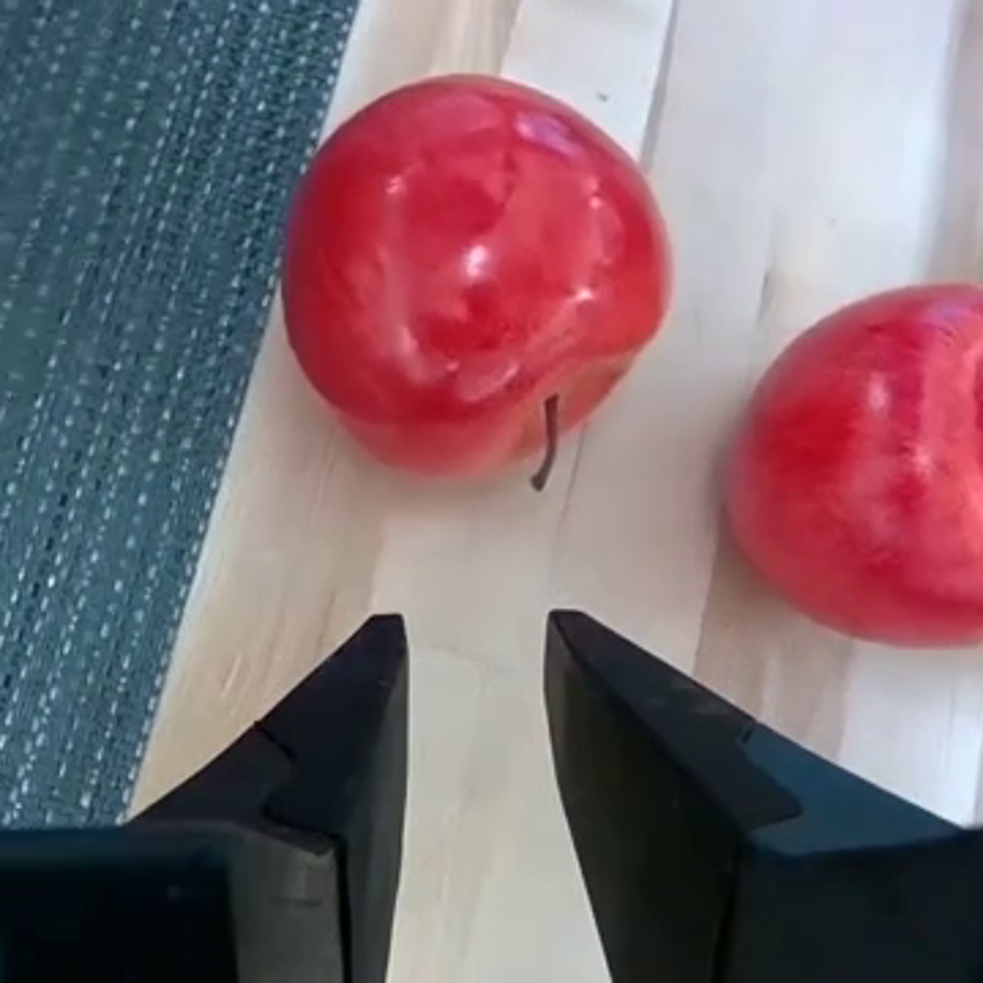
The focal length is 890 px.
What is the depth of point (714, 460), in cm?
24.0
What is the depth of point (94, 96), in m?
0.22
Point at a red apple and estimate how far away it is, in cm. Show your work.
Position in the image: (935, 468)
Edge pixels: (933, 288), (933, 645)
Size in the image = 645 - 288 = 357 px
Physical size ≈ 7.6 cm
Distance = focal length × physical size / size in the image = 890 × 7.6 / 357 = 18.9 cm
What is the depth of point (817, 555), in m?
0.19
